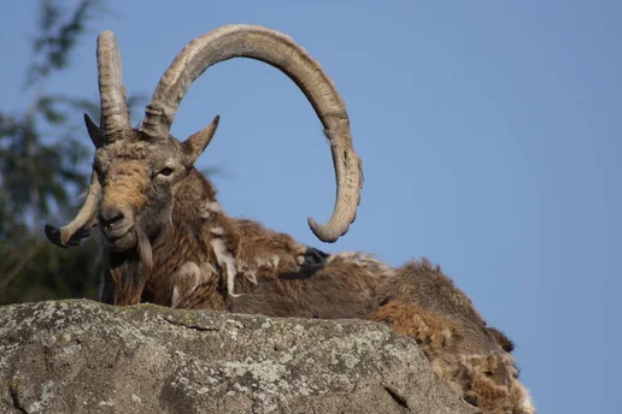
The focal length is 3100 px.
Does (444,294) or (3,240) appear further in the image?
(3,240)

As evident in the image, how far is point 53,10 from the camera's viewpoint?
59981mm

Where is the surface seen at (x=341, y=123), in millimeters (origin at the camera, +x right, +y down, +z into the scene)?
(212, -577, 21347)

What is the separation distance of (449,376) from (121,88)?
3223 millimetres

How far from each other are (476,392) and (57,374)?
6.47 metres

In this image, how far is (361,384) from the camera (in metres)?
13.3

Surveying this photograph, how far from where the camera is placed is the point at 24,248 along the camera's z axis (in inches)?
1860

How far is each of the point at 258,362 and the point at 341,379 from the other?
0.37m

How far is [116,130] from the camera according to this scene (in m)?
19.8

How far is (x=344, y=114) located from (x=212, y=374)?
8.68 meters

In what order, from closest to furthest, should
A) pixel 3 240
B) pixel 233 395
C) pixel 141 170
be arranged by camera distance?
pixel 233 395 < pixel 141 170 < pixel 3 240

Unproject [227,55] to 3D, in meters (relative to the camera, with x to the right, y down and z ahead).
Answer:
(-0.57, -1.02, 20.91)

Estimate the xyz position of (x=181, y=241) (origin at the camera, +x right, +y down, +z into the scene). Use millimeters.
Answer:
(-853, 226, 20401)

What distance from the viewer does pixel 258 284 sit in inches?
808

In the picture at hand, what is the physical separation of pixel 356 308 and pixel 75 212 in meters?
27.1

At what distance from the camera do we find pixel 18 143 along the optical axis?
185 ft

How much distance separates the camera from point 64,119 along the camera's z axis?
187 feet

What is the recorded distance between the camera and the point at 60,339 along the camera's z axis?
12446 mm

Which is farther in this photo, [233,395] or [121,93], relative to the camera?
[121,93]

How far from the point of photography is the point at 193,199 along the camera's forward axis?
2073 cm

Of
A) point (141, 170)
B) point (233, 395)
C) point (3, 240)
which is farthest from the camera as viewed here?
point (3, 240)

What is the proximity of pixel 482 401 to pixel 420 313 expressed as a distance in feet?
4.47

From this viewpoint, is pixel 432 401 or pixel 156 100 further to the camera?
pixel 156 100
